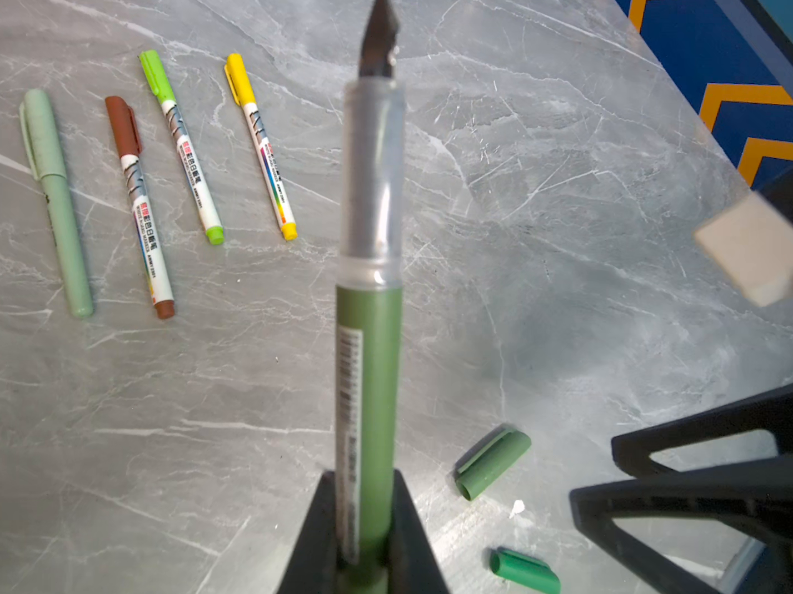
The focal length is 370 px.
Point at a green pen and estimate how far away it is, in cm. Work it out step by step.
Location: (36, 110)
Edge pixels: (29, 90), (83, 317)
Size in pixels = √((83 − 29)² + (317 − 90)²) = 233 px
Physical size ≈ 13.6 cm
Distance from the camera = focal length × physical size ÷ size in pixels = 370 × 13.6 ÷ 233 = 21.6 cm
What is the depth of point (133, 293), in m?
0.21
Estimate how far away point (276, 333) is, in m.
0.23
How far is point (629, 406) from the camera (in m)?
0.29
